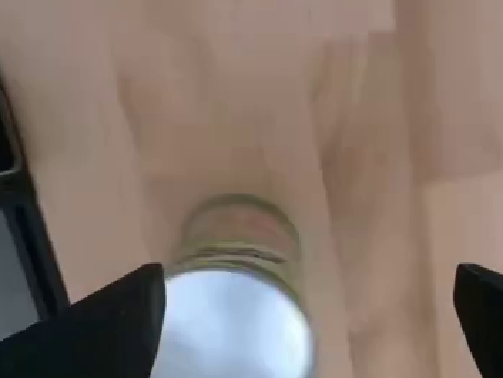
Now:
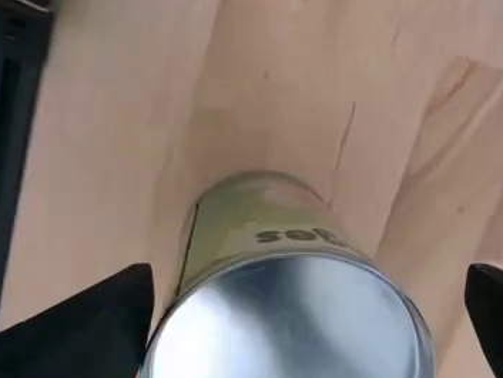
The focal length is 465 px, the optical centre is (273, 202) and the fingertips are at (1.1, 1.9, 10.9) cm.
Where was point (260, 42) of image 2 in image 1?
[164, 112]
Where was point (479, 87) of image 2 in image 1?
[342, 58]
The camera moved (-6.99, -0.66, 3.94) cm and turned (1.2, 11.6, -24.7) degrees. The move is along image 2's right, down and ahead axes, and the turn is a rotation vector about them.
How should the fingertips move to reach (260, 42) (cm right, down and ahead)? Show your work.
In image 1: (164, 112)
Lens distortion: small
Without the rotation = (164, 112) rotated by (-1.2, -11.6, 24.7) degrees = (112, 57)
Parallax in x = 112 - 260 = -148 px
Pixels from centre = 112 - 273 = -161 px
Depth = (focal length * move right - pixels from centre * move ahead) / parallax = (465 * (-6.99) - (-161) * 3.94) / (-148) = (-3250.35 - (-634.34)) / (-148) = -2616.01 / (-148) = 17.7 cm
Right of the camera = (x - centre x) * depth / focal length = (260 - 273) * 17.7 / 465 = -0.5 cm
Down from the camera = (y - centre y) * depth / focal length = (42 - 202) * 17.7 / 465 = -6.1 cm
From the fingertips = (right, down, depth) - fingertips = (-0.5, -6.1, 17.7) - (1.1, 1.9, 10.9) = (-1.6, -8.0, 6.8) cm
Between the fingers? no
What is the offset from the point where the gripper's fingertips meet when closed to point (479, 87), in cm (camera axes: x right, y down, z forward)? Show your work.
In image 1: (342, 58)
Lens distortion: small
Without the rotation = (342, 58) rotated by (-1.2, -11.6, 24.7) degrees = (300, 92)
Parallax in x = 300 - 479 = -179 px
Pixels from centre = 300 - 273 = 27 px
Depth = (focal length * move right - pixels from centre * move ahead) / parallax = (465 * (-6.99) - 27 * 3.94) / (-179) = (-3250.35 - 106.38) / (-179) = -3356.73 / (-179) = 18.8 cm
Right of the camera = (x - centre x) * depth / focal length = (479 - 273) * 18.8 / 465 = 8.3 cm
Down from the camera = (y - centre y) * depth / focal length = (87 - 202) * 18.8 / 465 = -4.6 cm
From the fingertips = (right, down, depth) - fingertips = (8.3, -4.6, 18.8) - (1.1, 1.9, 10.9) = (7.2, -6.5, 7.9) cm
Between the fingers? no
